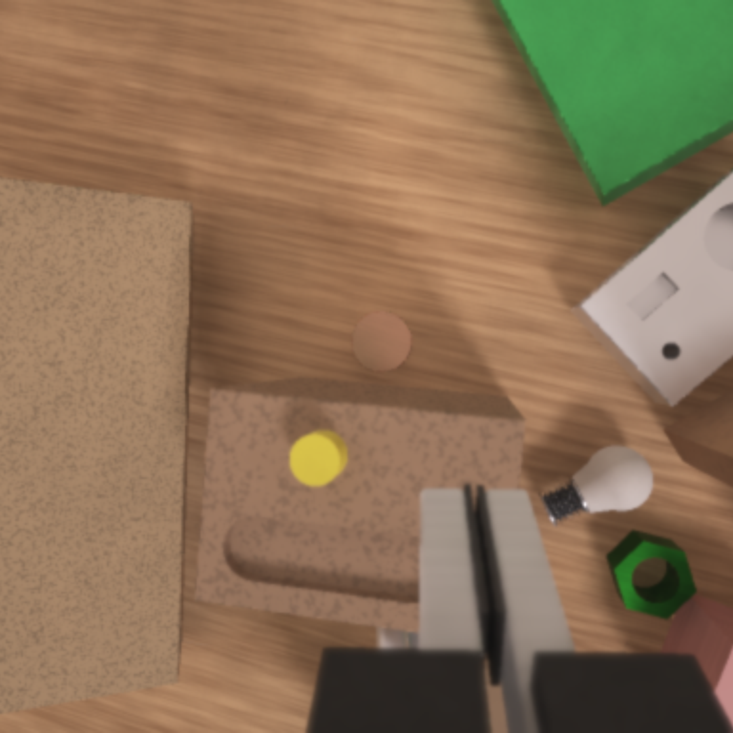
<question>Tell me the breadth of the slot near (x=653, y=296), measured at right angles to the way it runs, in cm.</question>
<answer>Around 0.8 centimeters</answer>
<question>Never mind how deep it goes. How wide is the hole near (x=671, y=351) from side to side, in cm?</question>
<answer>Around 0.6 centimeters</answer>
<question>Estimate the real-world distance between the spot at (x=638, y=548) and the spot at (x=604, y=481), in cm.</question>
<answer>Around 3.0 centimeters</answer>
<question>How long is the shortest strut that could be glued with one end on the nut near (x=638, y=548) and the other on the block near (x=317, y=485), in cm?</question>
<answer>Around 4.3 centimeters</answer>
